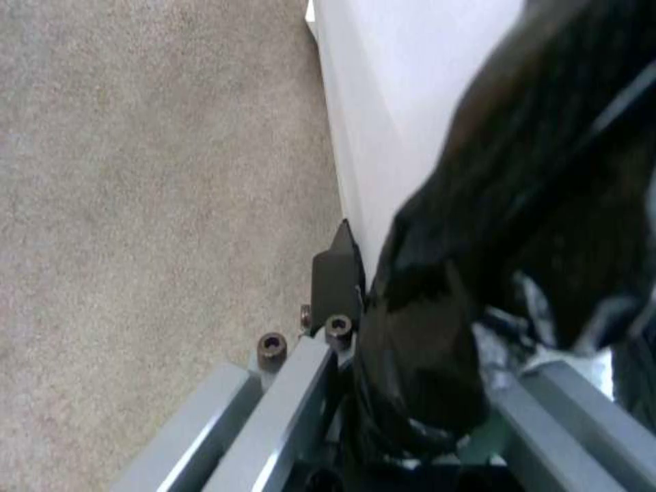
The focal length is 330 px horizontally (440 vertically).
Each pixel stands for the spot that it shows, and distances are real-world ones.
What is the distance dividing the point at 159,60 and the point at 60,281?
16.5 cm

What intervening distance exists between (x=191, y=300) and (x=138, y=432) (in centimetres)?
10.0

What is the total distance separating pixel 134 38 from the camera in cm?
29.2

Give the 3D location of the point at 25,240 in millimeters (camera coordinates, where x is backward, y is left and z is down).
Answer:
(-257, 234, -2)

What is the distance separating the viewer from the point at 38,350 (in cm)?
26.2

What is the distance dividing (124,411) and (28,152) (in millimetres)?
177

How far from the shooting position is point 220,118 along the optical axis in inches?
13.12

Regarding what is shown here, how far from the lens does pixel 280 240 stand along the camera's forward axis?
0.38 meters

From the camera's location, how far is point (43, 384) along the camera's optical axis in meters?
0.26

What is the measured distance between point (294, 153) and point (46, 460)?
0.30 metres

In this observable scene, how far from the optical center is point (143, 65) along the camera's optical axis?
0.30 m

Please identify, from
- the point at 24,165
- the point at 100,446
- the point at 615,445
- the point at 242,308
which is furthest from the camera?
the point at 242,308

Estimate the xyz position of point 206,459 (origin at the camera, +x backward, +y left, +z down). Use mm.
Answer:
(-66, 24, 32)

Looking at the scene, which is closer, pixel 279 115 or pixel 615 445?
pixel 615 445

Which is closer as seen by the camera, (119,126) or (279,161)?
(119,126)

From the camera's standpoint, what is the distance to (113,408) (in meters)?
0.29

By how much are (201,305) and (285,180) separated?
135mm

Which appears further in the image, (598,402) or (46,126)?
(46,126)

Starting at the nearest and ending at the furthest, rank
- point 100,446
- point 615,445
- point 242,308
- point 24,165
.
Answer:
point 615,445 < point 24,165 < point 100,446 < point 242,308

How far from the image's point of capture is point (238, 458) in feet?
0.20

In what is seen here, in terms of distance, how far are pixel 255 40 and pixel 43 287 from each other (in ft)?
0.83

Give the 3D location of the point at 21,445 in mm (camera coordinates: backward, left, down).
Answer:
(-258, 237, 117)

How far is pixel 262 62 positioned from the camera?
35.5cm
